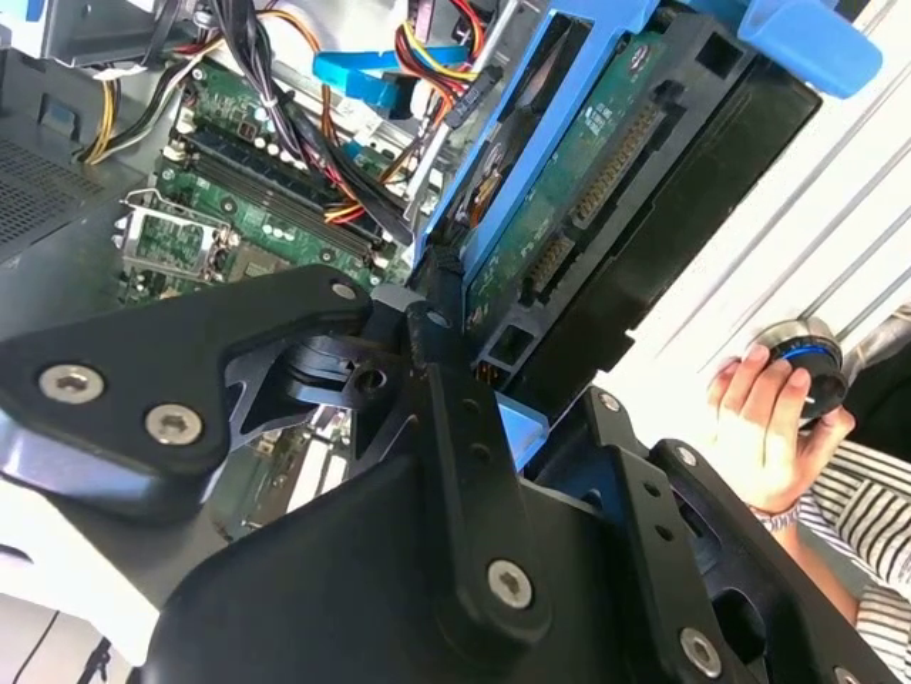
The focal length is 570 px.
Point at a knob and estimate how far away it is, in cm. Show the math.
Location: (804, 342)
Opposite edges: (784, 322), (836, 405)
Size in the image = √((836 − 784)² + (405 − 322)²) = 98 px
Real size ≈ 7.3 cm
Depth = focal length × real size ÷ size in the image = 570 × 7.3 ÷ 98 = 42.5 cm
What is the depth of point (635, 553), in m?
0.077
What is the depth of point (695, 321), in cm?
45.0
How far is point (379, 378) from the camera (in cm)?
11.2
